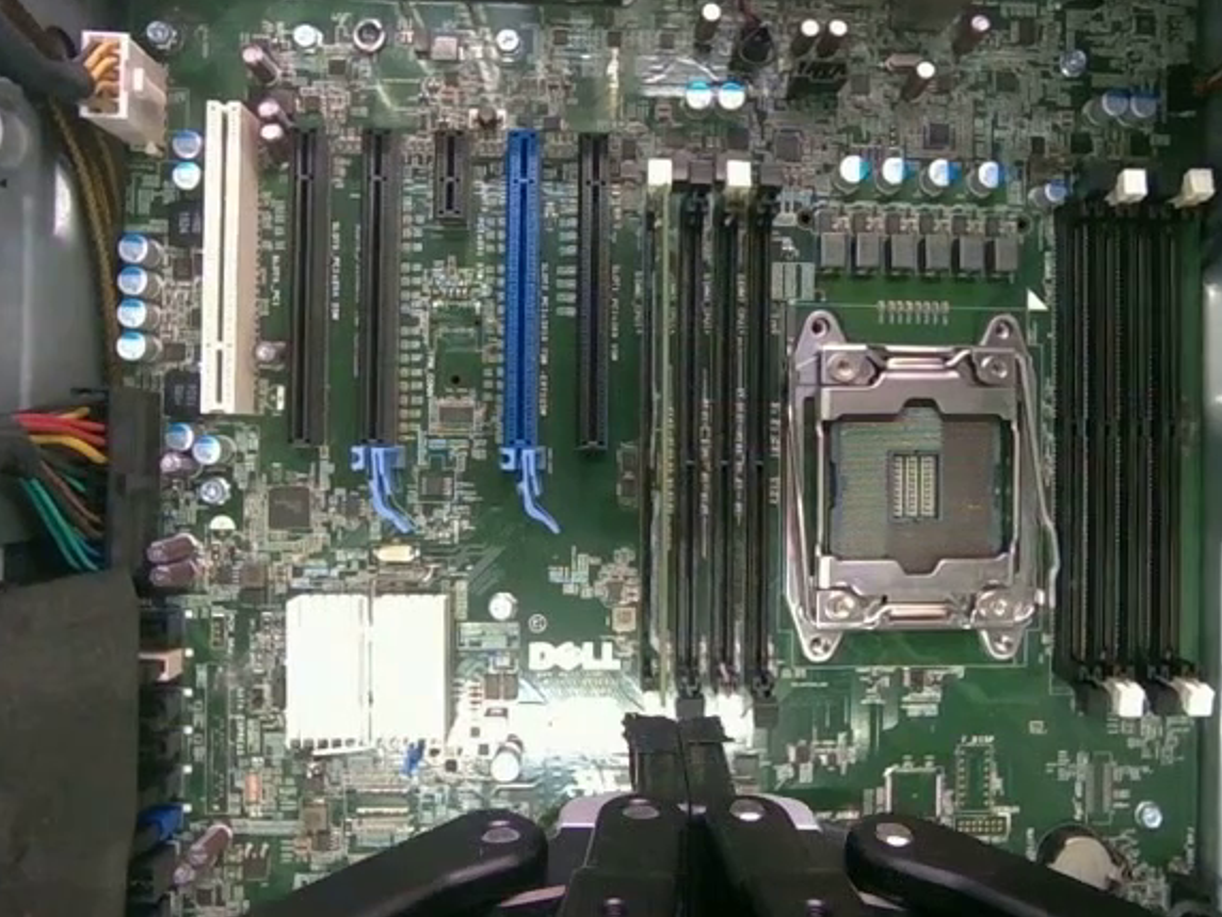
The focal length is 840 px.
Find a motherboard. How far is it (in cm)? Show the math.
Position in the image: (611, 363)
Endpoints: (165, 455), (1192, 430)
Size in pixels = sqrt((1192 - 165)^2 + (455 - 430)^2) = 1027 px
Physical size ≈ 30.4 cm
Depth = focal length * physical size / size in pixels = 840 * 30.4 / 1027 = 24.9 cm
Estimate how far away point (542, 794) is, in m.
0.246
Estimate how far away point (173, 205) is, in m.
0.239
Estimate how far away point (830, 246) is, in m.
0.246
